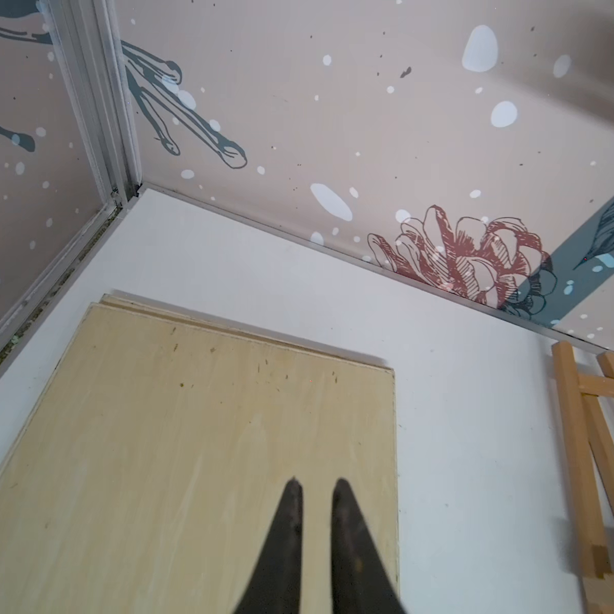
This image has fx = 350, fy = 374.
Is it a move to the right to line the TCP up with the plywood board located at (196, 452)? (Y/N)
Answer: N
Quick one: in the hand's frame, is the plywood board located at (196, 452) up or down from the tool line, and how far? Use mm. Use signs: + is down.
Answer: 142
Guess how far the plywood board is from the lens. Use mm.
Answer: 281
